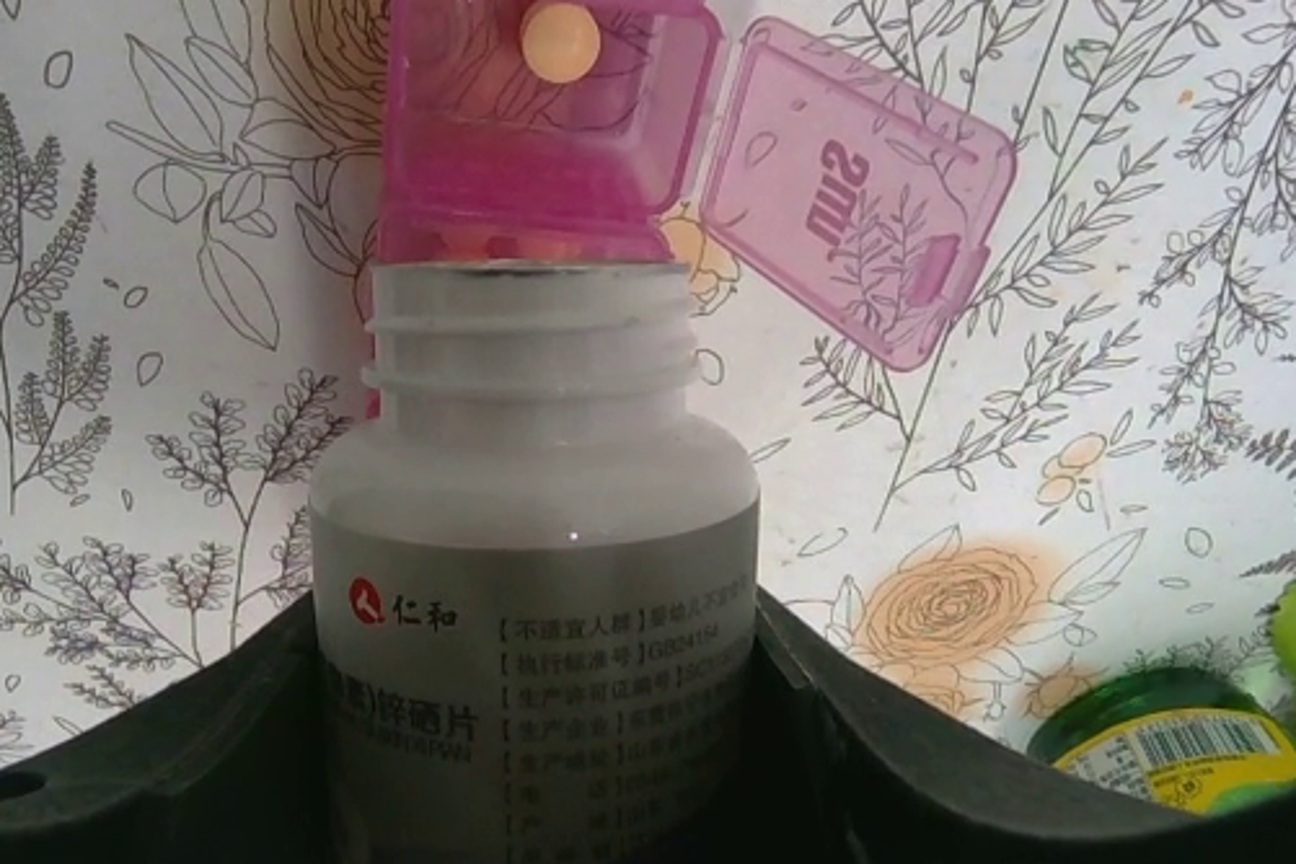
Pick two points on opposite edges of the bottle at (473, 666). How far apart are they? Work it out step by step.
True span ≈ 4.4 cm
Edges: (327, 666), (746, 666)
Span in the image = 746 - 327 = 419 px
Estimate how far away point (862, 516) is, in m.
0.206
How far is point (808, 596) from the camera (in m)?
0.221
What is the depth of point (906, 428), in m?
0.192
